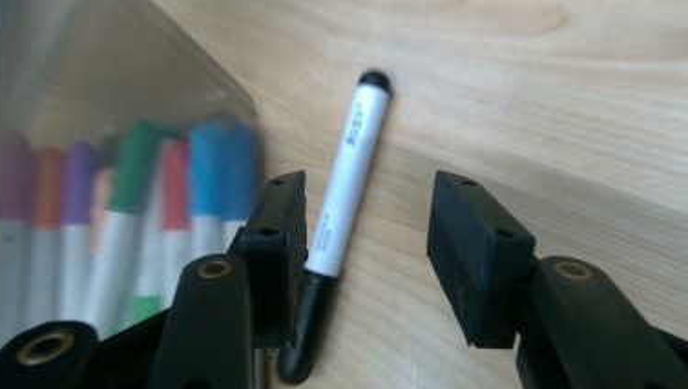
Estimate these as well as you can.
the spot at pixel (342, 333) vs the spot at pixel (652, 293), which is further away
The spot at pixel (342, 333)

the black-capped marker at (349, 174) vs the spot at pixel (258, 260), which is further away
The black-capped marker at (349, 174)

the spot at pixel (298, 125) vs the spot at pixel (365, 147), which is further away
The spot at pixel (298, 125)

